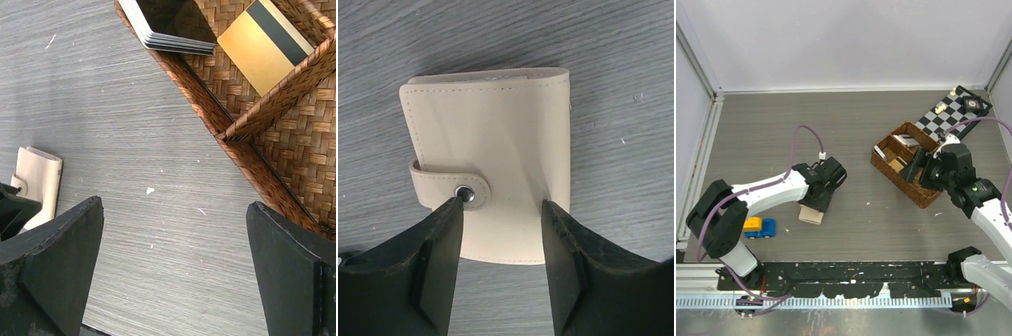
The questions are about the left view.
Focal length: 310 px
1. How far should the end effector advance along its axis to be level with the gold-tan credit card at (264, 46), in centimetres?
16.4 cm more.
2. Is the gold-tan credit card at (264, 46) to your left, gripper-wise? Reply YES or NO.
NO
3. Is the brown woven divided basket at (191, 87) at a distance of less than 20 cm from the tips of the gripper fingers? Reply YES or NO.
YES
